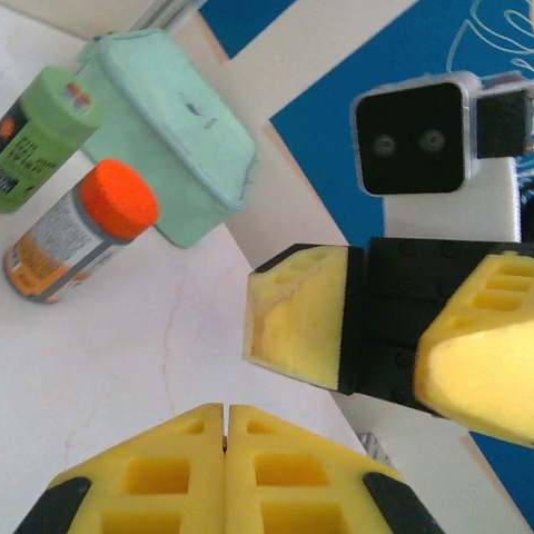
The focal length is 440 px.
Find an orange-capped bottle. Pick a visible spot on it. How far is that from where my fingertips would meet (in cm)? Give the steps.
Where the fingertips would meet: pixel (228, 426), depth ≈ 9.3 cm
Orange-capped bottle: pixel (109, 208), depth ≈ 26.3 cm
Ahead = object depth − fingertip depth = 26.3 − 9.3 = 17.0 cm
Right of the fingertips ≈ -6.8 cm
Down from the fingertips ≈ -6.8 cm
Straight-line distance = √(ahead² + right² + down²) = √(17.0² + (-6.8)² + (-6.8)²) = 19.5 cm
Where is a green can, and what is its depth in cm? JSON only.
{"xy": [55, 116], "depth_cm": 27.9}
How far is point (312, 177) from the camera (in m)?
0.660
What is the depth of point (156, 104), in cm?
45.3
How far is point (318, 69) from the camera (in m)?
0.632
